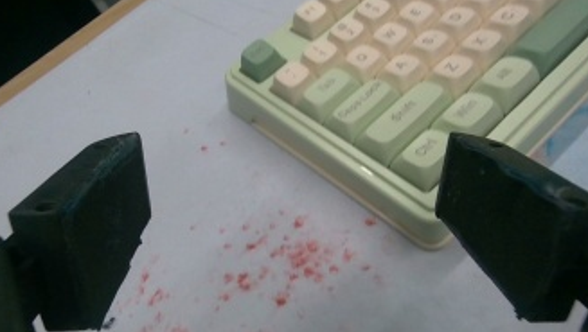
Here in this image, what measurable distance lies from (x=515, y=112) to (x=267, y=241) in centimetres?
11.4

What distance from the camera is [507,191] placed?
0.266 feet

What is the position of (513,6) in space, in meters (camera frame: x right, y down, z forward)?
(0.097, -0.071, 0.179)

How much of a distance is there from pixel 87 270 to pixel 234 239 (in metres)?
0.113

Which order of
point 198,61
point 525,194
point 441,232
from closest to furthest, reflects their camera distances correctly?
1. point 525,194
2. point 441,232
3. point 198,61

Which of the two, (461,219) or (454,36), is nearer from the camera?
(461,219)

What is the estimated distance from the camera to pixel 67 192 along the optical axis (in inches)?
2.77

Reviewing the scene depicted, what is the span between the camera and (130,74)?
0.305 meters

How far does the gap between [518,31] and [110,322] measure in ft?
0.732

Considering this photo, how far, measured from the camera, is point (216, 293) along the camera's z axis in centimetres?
16.6

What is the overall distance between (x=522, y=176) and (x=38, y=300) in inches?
3.72

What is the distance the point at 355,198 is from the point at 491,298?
6.5 centimetres

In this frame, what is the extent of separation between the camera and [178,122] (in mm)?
249

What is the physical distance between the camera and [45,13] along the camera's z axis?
4.675 ft

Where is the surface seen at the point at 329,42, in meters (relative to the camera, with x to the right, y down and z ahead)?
(0.018, -0.062, 0.200)

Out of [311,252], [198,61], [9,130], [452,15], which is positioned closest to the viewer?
[311,252]

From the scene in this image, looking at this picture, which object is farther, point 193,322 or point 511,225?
point 193,322

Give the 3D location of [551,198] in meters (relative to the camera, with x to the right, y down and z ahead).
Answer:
(0.047, 0.006, 0.072)

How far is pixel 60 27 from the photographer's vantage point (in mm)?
1466

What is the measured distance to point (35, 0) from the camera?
4.584 ft

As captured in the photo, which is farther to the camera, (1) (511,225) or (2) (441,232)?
(2) (441,232)

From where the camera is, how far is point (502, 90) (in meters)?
0.155

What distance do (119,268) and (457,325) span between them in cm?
11.3
